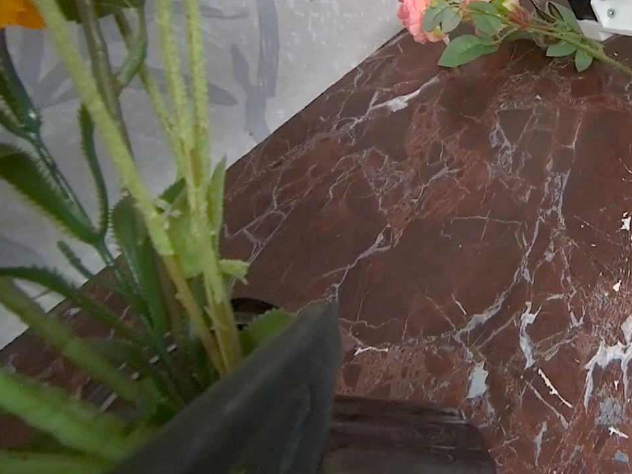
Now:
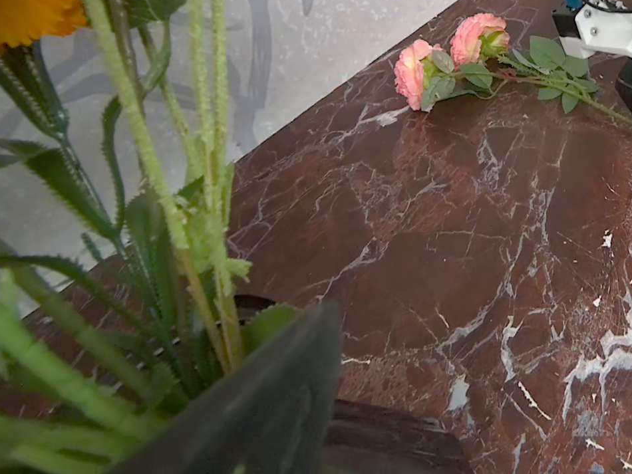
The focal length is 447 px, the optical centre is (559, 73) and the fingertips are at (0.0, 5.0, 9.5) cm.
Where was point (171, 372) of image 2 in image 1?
[157, 389]
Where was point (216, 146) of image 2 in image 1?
[197, 143]
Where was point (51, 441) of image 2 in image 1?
[24, 472]
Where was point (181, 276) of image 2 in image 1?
[170, 283]
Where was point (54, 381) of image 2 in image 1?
[18, 410]
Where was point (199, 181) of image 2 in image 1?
[182, 182]
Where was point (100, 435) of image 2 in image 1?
[81, 461]
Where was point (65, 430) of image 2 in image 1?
[39, 459]
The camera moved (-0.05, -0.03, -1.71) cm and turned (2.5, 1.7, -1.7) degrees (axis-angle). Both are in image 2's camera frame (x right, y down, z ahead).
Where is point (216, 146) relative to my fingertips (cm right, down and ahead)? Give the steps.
In image 1: (197, 143)
Lens distortion: small
Corrected for the turn = (197, 143) rotated by (-2.5, -1.7, 1.7) degrees = (169, 154)
Parallax in x = 169 - 216 = -47 px
Pixels from centre = 169 - 559 = -390 px
Depth = (focal length * move right - pixels from centre * move ahead) / parallax = (447 * (-0.05) - (-390) * (-1.71)) / (-47) = (-22.35 - 666.9) / (-47) = -689.25 / (-47) = 14.7 cm
Right of the camera = (x - centre x) * depth / focal length = (216 - 559) * 14.7 / 447 = -11.3 cm
Down from the camera = (y - centre y) * depth / focal length = (146 - 73) * 14.7 / 447 = 2.4 cm
From the fingertips = (right, down, depth) - fingertips = (-11.3, 2.4, 14.7) - (0.0, 5.0, 9.5) = (-11.3, -2.6, 5.2) cm
Between the fingers? no
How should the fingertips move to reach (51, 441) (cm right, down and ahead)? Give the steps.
In image 1: (24, 472)
Lens distortion: small
Corrected for the turn = (24, 472) rotated by (-2.5, -1.7, 1.7) degrees = (-46, 507)
Parallax in x = -46 - 51 = -97 px
Pixels from centre = -46 - 559 = -605 px
Depth = (focal length * move right - pixels from centre * move ahead) / parallax = (447 * (-0.05) - (-605) * (-1.71)) / (-97) = (-22.35 - 1034.55) / (-97) = -1056.9 / (-97) = 10.9 cm
Right of the camera ~ -12.4 cm
Down from the camera ~ 8.5 cm
From the fingertips = (right, down, depth) - fingertips = (-12.4, 8.5, 10.9) - (0.0, 5.0, 9.5) = (-12.4, 3.5, 1.4) cm
Between the fingers? no
